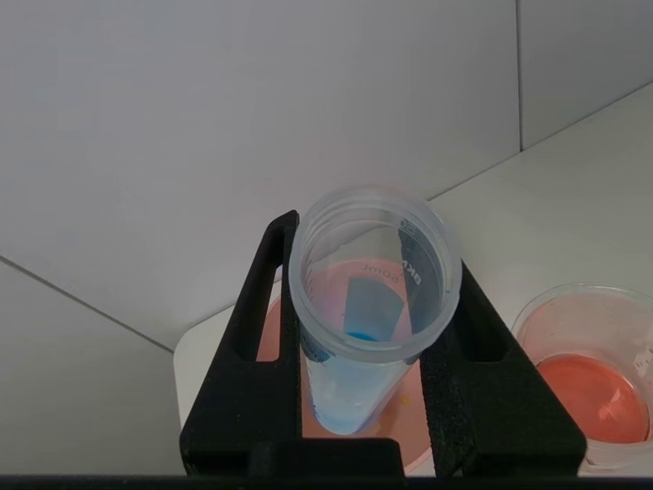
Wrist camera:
Is point (609, 403) in excess of 20 inches from the lens? True or false?
false
How far does point (494, 142) lie from the point of view of this shot?
~15.4 inches
At what distance from the camera does point (635, 38) appear?
~14.0 inches
